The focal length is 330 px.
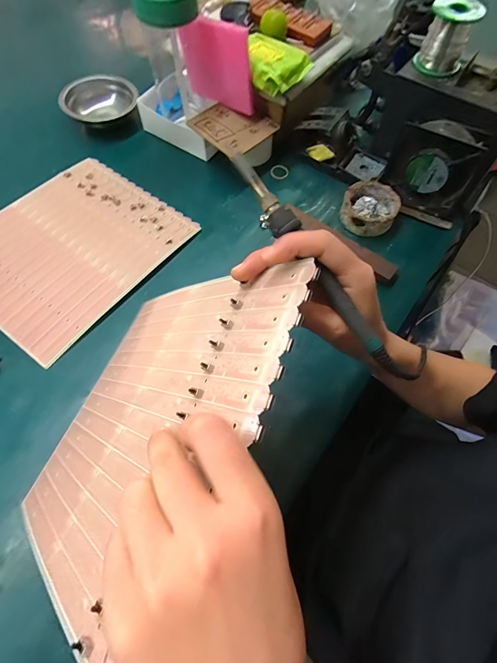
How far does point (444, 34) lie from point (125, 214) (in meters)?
0.511

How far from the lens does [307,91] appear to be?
55.5cm

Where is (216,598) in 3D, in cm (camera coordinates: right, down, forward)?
(-1.1, 9.3, 11.7)

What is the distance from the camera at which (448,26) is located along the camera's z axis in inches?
16.24

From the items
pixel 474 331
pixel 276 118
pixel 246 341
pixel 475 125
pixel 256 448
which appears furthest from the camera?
pixel 474 331

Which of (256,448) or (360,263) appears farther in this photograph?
(256,448)

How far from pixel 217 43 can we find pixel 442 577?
0.675m

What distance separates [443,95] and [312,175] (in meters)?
0.218

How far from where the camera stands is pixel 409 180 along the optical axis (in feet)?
1.668

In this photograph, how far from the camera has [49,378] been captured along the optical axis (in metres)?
0.405

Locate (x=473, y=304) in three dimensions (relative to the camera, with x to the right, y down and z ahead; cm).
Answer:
(61.7, -7.3, 86.8)

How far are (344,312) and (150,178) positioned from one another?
590 mm

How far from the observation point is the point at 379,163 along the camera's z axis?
563mm

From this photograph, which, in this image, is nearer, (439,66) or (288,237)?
(288,237)

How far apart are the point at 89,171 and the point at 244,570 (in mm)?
624

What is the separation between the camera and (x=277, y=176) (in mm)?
576

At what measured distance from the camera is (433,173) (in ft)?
1.570

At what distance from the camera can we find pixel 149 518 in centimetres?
13.7

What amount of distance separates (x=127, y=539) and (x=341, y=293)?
0.601 ft

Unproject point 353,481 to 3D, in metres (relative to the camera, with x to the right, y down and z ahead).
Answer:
(0.161, 0.228, 0.495)

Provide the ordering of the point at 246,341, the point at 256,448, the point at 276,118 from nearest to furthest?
the point at 246,341, the point at 256,448, the point at 276,118

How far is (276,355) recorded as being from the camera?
188 millimetres

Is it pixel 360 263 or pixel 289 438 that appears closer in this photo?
pixel 360 263
